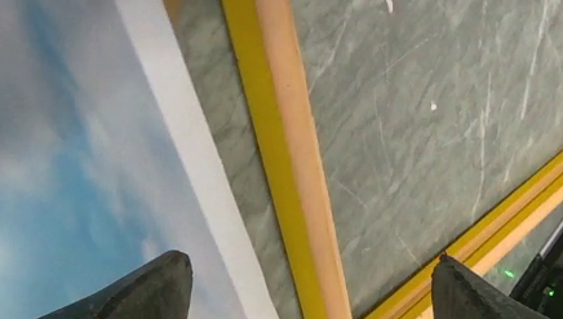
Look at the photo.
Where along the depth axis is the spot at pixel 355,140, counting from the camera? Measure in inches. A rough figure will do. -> 11
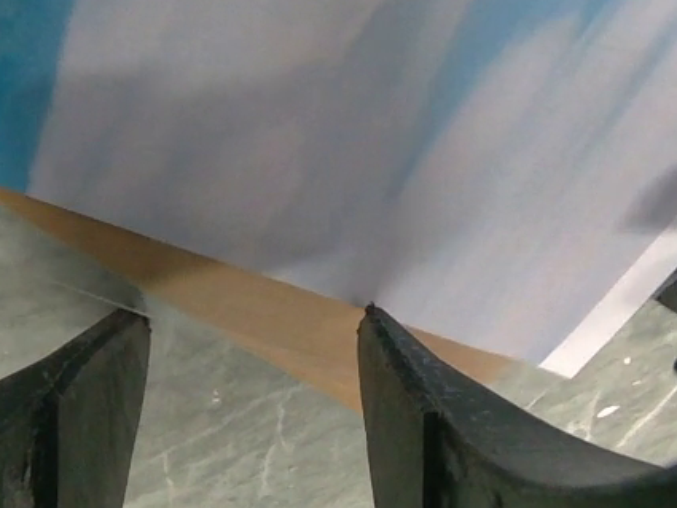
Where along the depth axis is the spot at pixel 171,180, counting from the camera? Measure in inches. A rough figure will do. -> 5
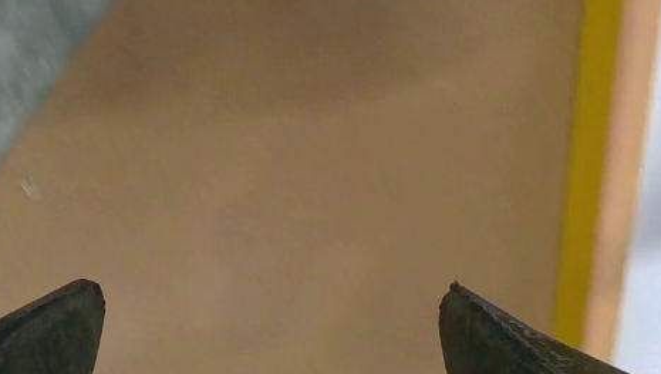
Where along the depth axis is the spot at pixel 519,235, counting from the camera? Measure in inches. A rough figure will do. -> 9
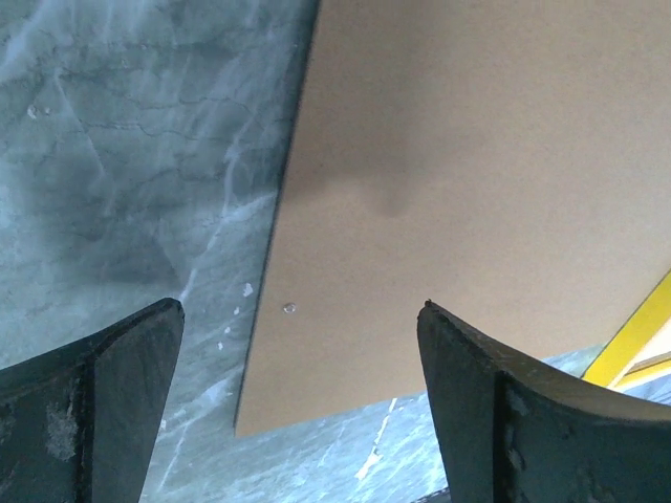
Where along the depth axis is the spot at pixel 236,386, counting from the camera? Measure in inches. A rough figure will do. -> 8
